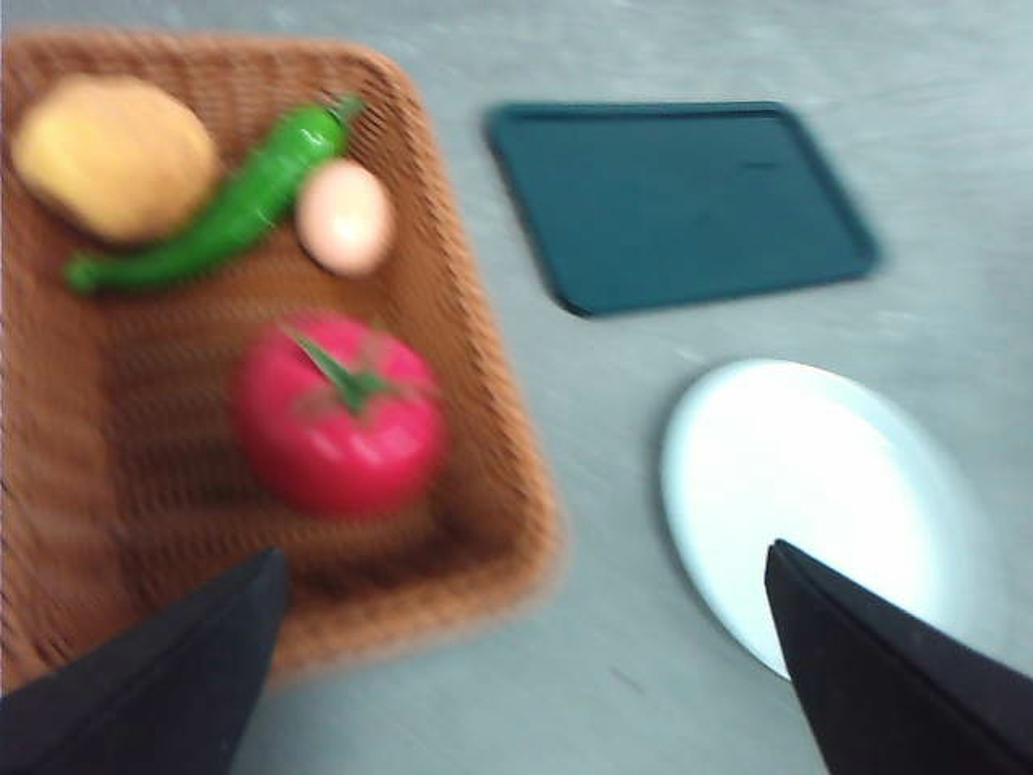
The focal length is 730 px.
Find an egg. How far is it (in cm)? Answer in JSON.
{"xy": [344, 215], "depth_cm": 35.8}
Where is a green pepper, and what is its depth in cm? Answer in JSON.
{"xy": [225, 210], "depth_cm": 35.4}
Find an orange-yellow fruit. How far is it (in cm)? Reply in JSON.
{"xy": [117, 157], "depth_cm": 30.0}
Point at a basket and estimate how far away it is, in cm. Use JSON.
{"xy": [468, 325], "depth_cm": 33.2}
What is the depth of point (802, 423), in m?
0.44
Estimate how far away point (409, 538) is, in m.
0.33
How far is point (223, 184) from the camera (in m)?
0.36
